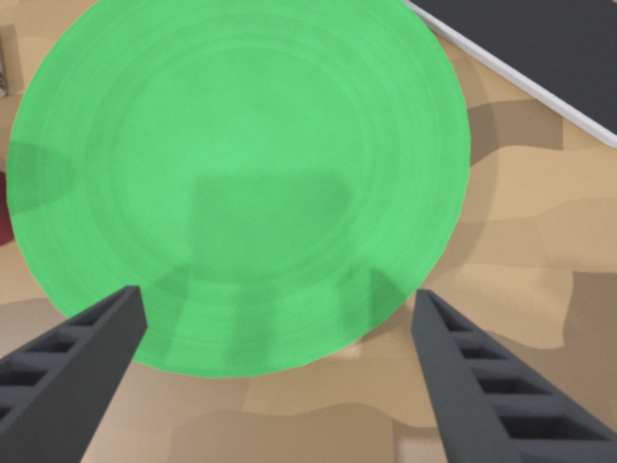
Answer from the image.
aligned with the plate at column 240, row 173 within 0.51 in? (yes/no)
No
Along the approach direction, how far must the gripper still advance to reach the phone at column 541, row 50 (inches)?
Approximately 5.8 in
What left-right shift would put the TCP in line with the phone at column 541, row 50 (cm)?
Right: 13.7 cm
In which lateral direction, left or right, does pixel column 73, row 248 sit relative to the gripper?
Left
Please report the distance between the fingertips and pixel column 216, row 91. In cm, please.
Approximately 15.8 cm
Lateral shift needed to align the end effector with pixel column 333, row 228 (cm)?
Right: 2.0 cm
